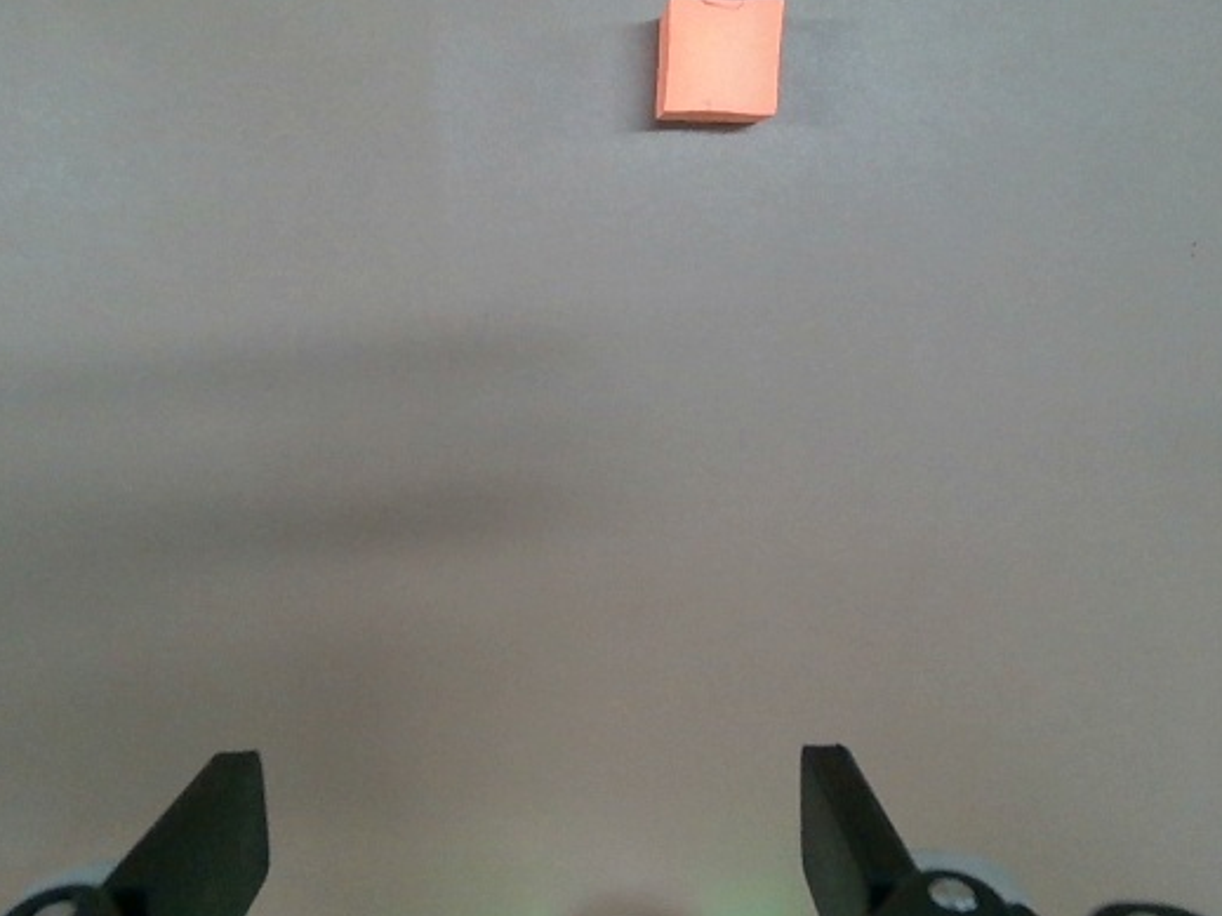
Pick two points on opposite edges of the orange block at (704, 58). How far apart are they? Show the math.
Physical span ~ 6.5 cm
Edge pixels: (660, 57), (778, 61)
Span in the image = sqrt((778 - 660)**2 + (61 - 57)**2) = 118 px
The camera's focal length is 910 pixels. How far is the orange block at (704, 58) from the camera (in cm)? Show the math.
Depth = focal length * physical span / span in the image = 910 * 6.5 / 118 = 50.1 cm
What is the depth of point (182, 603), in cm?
64.2
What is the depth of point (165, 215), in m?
0.575
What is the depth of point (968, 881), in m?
0.105
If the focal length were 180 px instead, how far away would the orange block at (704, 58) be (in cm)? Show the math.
Depth = focal length * physical span / span in the image = 180 * 6.5 / 118 = 9.9 cm
